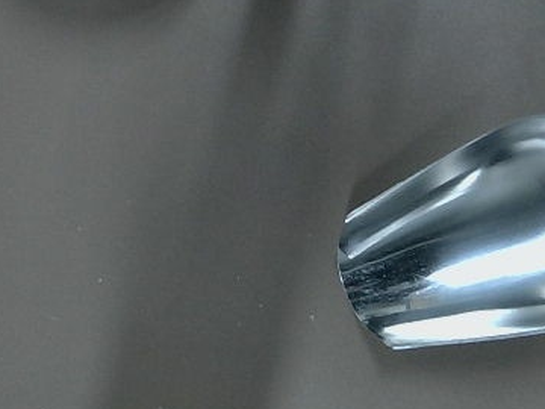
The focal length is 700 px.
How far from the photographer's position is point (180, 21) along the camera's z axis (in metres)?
0.384

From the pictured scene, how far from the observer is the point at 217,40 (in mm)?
382

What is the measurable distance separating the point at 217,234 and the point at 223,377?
0.247 ft

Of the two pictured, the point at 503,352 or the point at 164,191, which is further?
the point at 164,191

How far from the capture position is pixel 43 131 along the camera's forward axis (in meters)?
0.385

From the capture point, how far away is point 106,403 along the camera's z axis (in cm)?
36.7

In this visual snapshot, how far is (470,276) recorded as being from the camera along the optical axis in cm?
33.5

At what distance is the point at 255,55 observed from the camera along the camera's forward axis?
37.9 centimetres

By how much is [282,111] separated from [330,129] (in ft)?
0.091

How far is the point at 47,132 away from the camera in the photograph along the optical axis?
0.385 metres

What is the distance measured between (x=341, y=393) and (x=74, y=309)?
0.148 m

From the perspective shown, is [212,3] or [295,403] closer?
[295,403]

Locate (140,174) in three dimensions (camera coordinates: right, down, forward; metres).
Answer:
(-0.072, -0.016, 0.378)

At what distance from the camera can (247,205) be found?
14.60 inches

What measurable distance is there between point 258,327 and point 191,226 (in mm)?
64

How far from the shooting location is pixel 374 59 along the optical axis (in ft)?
1.223

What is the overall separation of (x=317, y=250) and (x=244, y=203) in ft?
0.150

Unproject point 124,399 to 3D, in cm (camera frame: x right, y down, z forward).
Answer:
(-7.8, 10.3, 36.7)

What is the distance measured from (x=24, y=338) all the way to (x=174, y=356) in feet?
0.273

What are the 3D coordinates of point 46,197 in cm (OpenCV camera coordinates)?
(-12.4, -0.4, 38.1)
